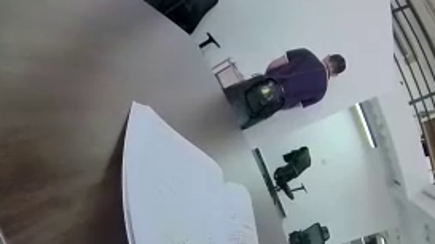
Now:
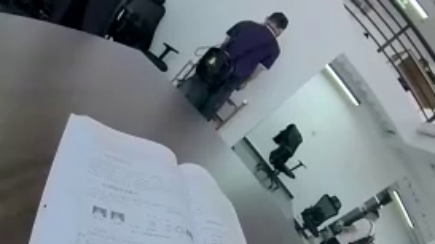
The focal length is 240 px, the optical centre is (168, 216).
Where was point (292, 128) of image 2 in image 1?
[304, 150]
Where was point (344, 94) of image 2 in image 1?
[364, 134]
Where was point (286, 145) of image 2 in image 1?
[293, 166]
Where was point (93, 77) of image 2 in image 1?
[156, 60]
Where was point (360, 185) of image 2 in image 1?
[352, 224]
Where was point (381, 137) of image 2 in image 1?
[386, 185]
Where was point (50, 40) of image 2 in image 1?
[119, 5]
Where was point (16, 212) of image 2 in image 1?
[75, 225]
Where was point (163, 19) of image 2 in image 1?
[213, 9]
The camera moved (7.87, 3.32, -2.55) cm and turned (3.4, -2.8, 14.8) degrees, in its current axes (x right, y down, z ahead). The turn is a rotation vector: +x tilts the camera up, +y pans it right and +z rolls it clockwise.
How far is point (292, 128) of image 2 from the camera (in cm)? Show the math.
Same point in image 1: (304, 150)
Lens distortion: too large to triangulate
Depth ≈ 437.5 cm
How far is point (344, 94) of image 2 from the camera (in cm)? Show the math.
Same point in image 1: (364, 134)
Lens distortion: too large to triangulate
Depth ≈ 387.9 cm
